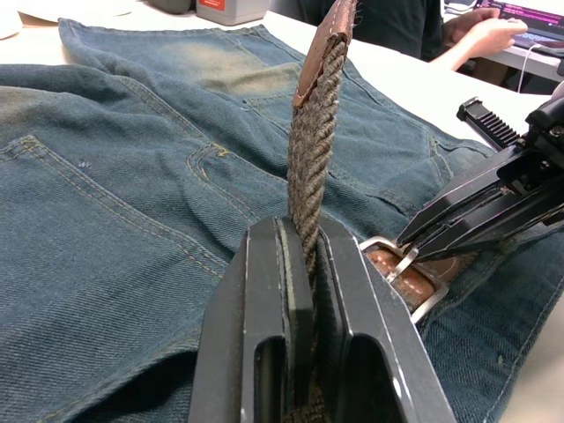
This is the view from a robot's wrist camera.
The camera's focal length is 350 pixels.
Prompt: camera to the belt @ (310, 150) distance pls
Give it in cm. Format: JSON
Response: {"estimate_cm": 8.0}

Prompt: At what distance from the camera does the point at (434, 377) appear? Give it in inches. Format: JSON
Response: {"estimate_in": 2.1}

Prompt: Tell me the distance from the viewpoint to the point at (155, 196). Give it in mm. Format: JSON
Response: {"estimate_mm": 212}

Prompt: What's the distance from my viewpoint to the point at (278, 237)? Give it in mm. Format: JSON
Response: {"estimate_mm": 77}

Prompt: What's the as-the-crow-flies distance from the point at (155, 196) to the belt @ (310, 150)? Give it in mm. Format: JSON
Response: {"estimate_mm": 156}

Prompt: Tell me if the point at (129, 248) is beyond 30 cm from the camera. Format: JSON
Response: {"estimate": false}

